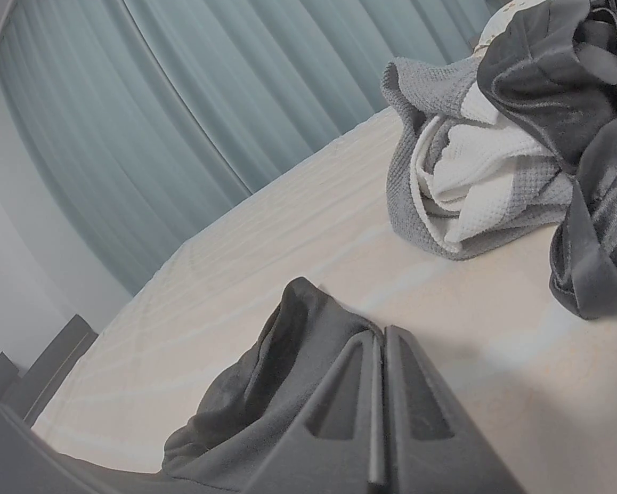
The surface at (321,55) and the surface at (269,379): which is further from the camera?
=> the surface at (321,55)
The surface at (400,154) and the surface at (209,53): which is further from the camera?
=> the surface at (209,53)
The surface at (472,48) and the surface at (200,10): which is further from the camera?
=> the surface at (200,10)
